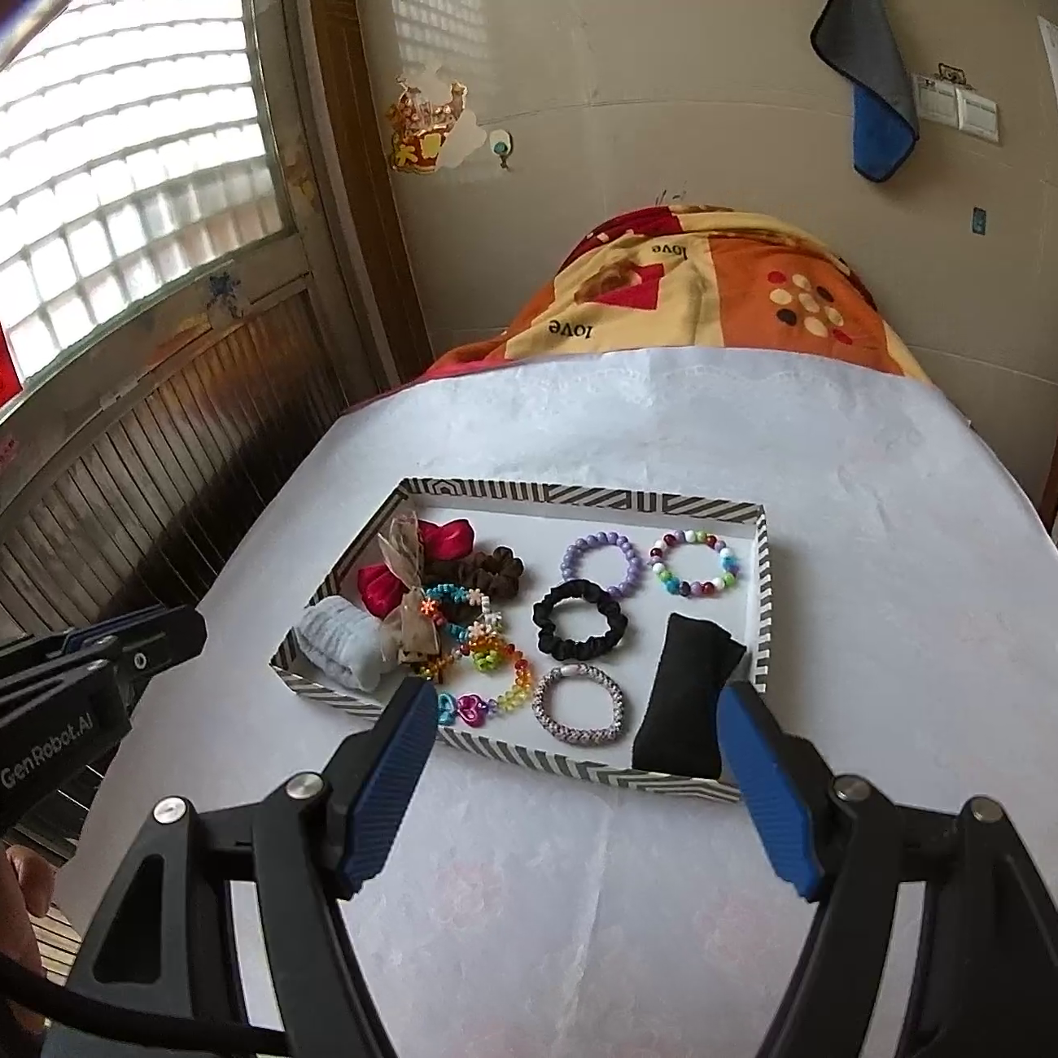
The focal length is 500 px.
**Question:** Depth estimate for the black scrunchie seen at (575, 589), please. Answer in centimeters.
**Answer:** 35.8 centimeters

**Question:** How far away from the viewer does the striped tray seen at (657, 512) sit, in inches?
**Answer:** 15.9 inches

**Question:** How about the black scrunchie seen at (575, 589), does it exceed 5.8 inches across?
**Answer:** no

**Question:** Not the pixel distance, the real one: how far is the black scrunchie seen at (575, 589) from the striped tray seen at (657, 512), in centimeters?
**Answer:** 10.1 centimeters

